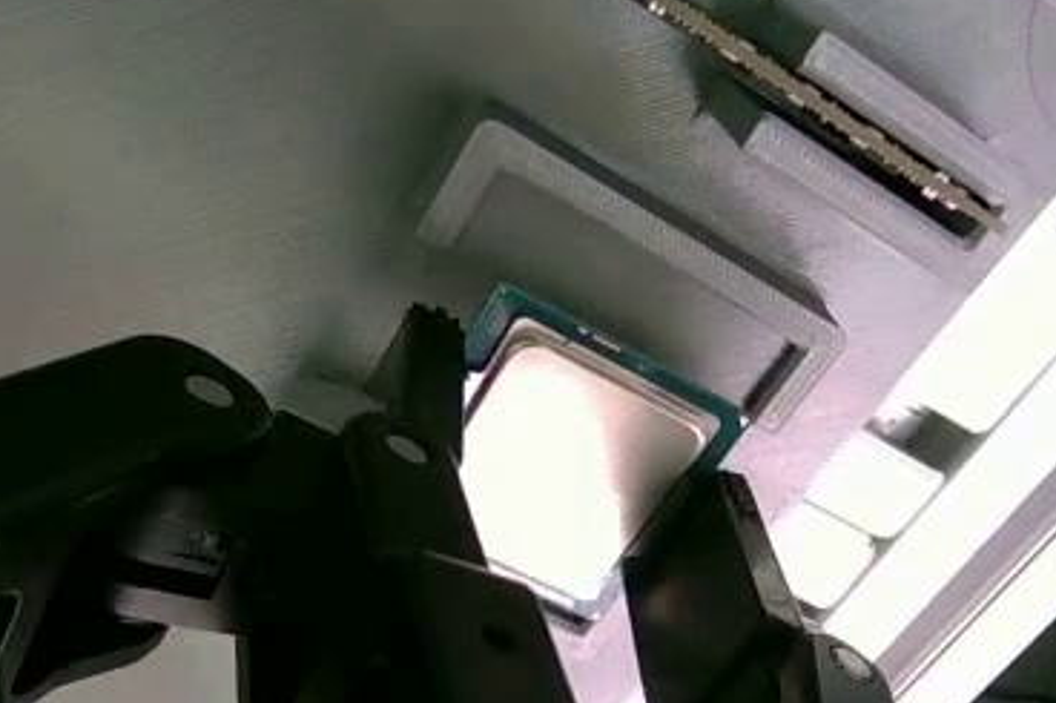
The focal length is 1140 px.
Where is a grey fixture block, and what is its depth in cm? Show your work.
Pixel: (535, 216)
Endpoints: (441, 168), (817, 377)
Size in pixels = sqrt((817 - 441)**2 + (377 - 168)**2) = 430 px
True size ~ 5.9 cm
Distance from the camera = focal length * true size / size in pixels = 1140 * 5.9 / 430 = 15.6 cm
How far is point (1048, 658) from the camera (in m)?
1.258
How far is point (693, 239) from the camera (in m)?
0.148
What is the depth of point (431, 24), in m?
0.143
